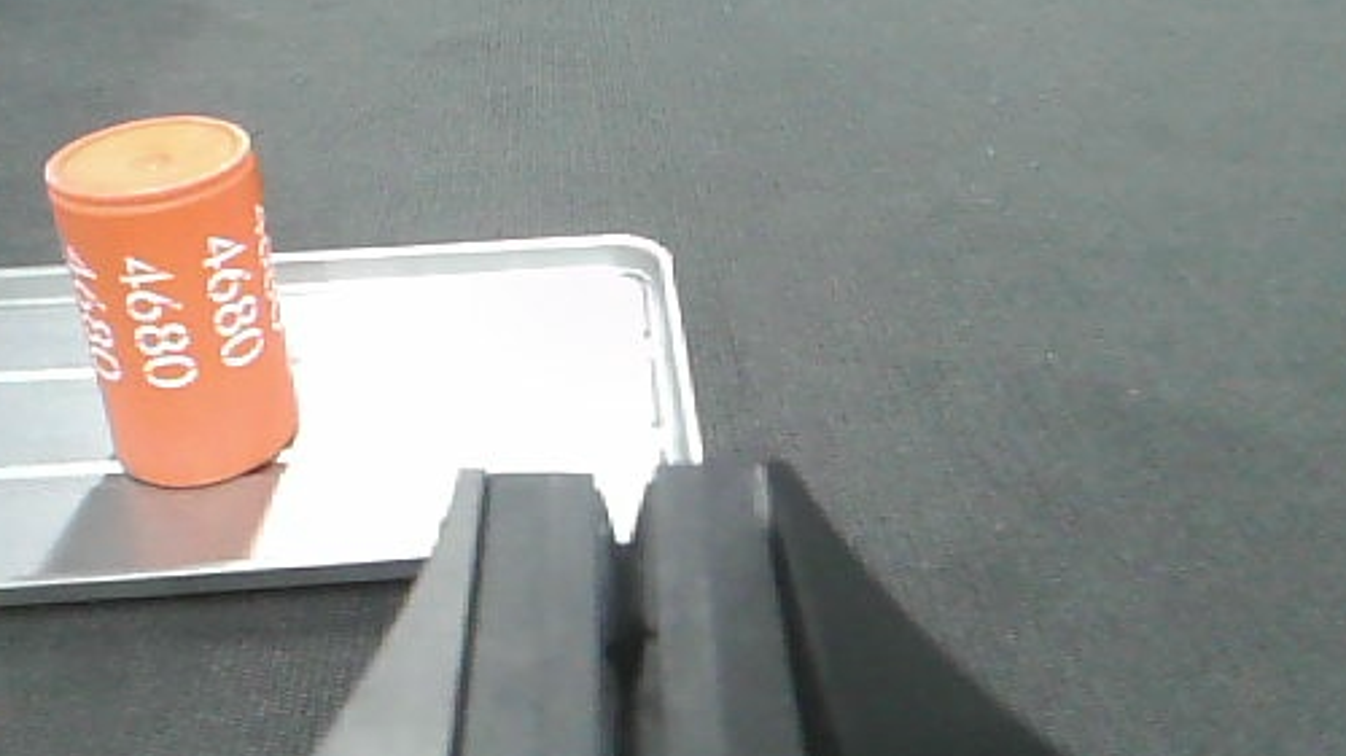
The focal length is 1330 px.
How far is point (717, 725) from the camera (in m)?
0.08
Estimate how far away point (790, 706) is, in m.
0.08
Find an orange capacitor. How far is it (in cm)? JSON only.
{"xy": [157, 197], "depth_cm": 30.0}
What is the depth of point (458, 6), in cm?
65.5
